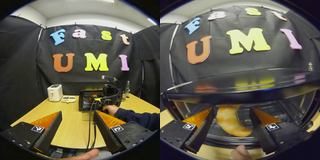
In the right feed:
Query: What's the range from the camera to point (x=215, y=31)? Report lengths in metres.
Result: 0.530 metres
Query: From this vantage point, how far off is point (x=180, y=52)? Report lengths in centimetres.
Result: 56.2 centimetres
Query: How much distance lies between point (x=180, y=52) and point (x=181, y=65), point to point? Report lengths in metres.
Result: 0.200 metres
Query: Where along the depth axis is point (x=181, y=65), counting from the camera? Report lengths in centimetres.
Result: 58.7 centimetres
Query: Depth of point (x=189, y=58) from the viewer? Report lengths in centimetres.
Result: 57.6 centimetres
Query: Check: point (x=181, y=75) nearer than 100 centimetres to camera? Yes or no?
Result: Yes
